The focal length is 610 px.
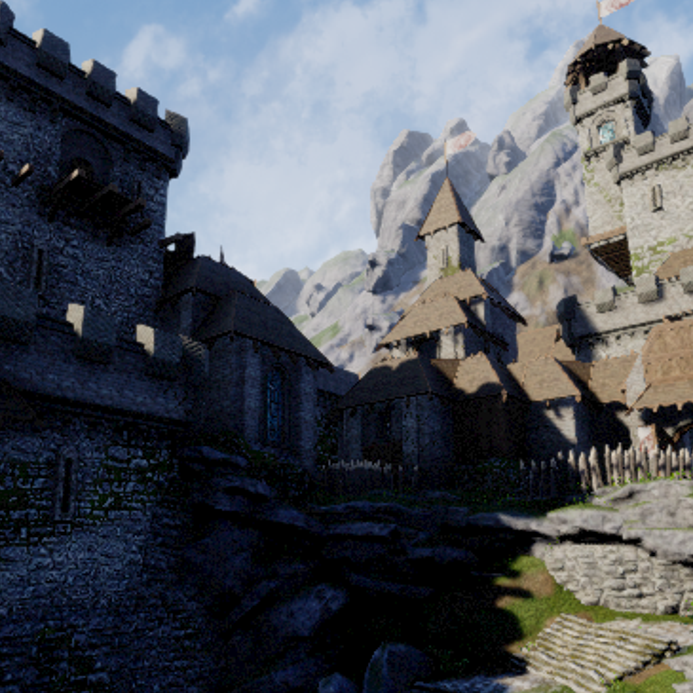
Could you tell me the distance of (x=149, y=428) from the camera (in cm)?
2333

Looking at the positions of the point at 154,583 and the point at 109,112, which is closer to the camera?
the point at 154,583

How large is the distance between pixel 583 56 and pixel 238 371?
57191 mm

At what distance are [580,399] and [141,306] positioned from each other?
24.5 metres

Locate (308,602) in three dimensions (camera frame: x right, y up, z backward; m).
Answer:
(-1.55, -10.28, -23.17)

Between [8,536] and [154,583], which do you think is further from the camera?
[154,583]

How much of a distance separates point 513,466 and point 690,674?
16.5m

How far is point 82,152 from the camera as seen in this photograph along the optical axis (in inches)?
1207

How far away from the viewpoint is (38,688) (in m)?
17.2

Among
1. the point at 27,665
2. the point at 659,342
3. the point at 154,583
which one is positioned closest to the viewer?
the point at 27,665

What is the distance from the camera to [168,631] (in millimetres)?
21356

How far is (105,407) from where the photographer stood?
21577 millimetres

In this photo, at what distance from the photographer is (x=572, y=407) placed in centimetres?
3590

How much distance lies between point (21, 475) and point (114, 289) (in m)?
13.2

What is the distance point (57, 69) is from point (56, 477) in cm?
2042

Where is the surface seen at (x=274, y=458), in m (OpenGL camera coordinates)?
(-3.42, -5.31, -27.65)

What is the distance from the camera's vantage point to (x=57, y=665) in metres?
17.9

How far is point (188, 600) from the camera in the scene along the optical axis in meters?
22.4

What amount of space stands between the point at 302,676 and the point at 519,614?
9.22 metres

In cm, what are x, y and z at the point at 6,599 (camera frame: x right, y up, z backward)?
(-1078, -801, -1765)

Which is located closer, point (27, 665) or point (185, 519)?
point (27, 665)

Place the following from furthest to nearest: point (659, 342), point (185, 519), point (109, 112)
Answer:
1. point (659, 342)
2. point (109, 112)
3. point (185, 519)

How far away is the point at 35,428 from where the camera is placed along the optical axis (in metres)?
19.6
